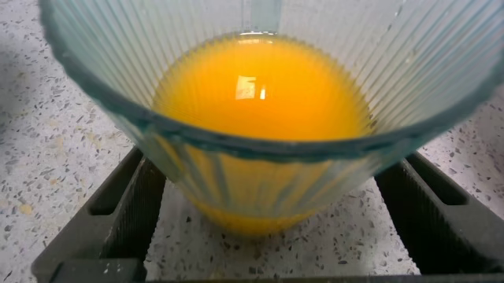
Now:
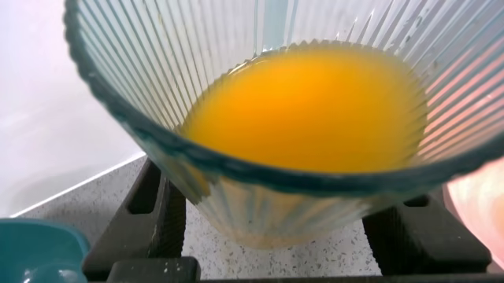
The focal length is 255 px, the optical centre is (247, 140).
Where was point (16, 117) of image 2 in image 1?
out of view
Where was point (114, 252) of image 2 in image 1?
on the gripper
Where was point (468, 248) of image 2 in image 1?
on the gripper
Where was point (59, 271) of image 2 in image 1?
out of view
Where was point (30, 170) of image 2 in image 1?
out of view
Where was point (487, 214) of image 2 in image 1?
out of view
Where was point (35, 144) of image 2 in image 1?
out of view
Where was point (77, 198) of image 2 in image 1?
out of view
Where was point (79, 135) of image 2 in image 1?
out of view
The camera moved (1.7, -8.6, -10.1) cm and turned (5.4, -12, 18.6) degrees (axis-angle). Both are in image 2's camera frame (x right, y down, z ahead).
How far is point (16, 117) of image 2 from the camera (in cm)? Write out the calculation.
Same point in image 1: out of view, so can't triangulate
Estimated depth: about 26.9 cm
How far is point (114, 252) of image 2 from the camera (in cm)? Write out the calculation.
Same point in image 1: it moves with the camera, so can't triangulate
Estimated depth: about 6.5 cm
